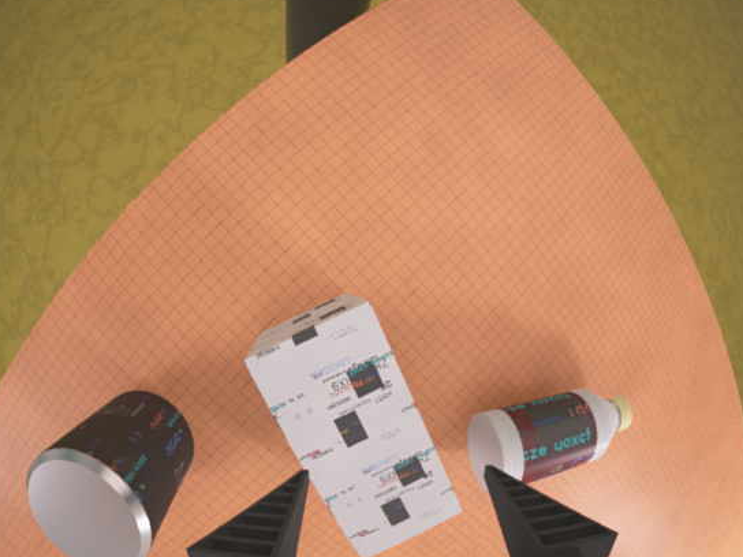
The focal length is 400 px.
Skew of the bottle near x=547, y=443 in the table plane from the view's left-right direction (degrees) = 5
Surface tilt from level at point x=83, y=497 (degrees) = 0
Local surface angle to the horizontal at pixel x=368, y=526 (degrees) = 0
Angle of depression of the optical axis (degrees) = 79
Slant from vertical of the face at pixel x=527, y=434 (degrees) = 50
